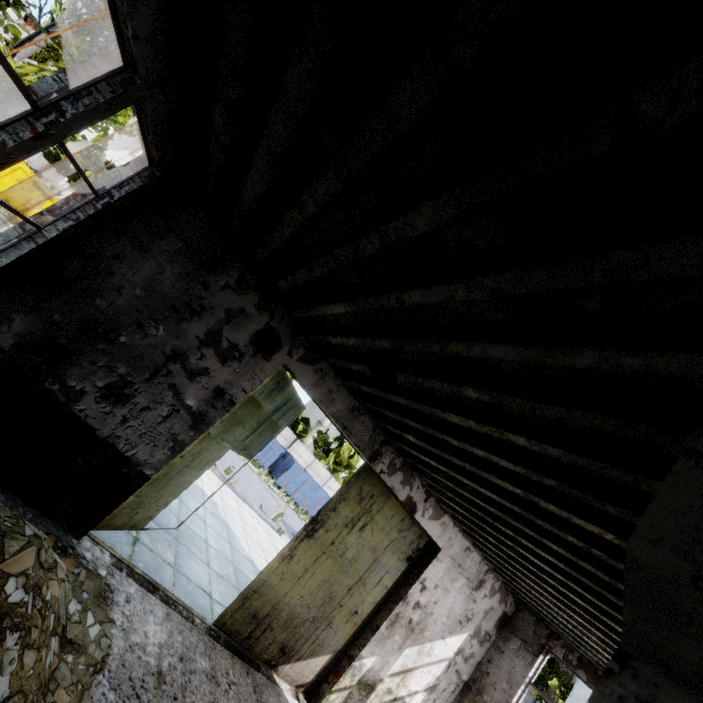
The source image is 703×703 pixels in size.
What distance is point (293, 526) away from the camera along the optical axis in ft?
67.5

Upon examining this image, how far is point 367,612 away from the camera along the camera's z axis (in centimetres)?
748

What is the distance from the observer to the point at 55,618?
353 centimetres

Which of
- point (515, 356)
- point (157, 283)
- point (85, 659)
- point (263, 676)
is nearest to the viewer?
point (515, 356)

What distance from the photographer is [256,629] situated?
650 centimetres

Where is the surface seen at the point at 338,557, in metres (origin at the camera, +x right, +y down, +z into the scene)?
(-0.26, 4.17, 7.12)

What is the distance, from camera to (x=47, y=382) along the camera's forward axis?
479 centimetres

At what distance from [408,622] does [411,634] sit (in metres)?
0.32

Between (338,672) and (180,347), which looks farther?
(338,672)

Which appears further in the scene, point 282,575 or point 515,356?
point 282,575

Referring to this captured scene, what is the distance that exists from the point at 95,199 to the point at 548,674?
64.3m

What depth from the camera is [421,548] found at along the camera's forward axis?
7.98m

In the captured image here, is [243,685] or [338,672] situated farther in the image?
[338,672]

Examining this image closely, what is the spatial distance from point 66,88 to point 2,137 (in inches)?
24.3

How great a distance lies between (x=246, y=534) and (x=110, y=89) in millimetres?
12581

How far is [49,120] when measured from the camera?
2791mm

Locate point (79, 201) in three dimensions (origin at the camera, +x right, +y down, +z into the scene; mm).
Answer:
(-3435, -1895, 4441)

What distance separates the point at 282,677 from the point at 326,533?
110 inches

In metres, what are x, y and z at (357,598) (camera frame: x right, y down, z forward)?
(0.13, 5.16, 7.36)

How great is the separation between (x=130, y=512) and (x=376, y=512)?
14.9 ft

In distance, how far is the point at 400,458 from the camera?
7.25 metres

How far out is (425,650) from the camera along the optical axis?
25.7 feet

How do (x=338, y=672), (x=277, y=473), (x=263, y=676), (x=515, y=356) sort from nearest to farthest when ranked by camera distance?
(x=515, y=356) → (x=263, y=676) → (x=338, y=672) → (x=277, y=473)
